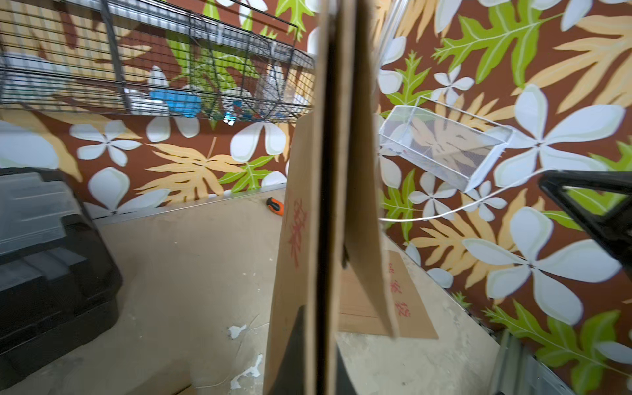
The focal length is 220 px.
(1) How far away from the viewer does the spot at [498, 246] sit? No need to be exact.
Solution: 59 cm.
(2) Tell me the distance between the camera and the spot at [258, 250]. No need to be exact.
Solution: 55 cm.
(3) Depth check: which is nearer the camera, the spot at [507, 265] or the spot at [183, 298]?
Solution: The spot at [183, 298].
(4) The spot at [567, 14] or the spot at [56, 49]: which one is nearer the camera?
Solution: The spot at [56, 49].
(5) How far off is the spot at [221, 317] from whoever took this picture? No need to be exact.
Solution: 41 cm.
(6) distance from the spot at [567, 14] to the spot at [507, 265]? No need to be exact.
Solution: 53 cm.
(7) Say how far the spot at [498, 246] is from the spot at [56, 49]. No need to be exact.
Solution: 97 cm.
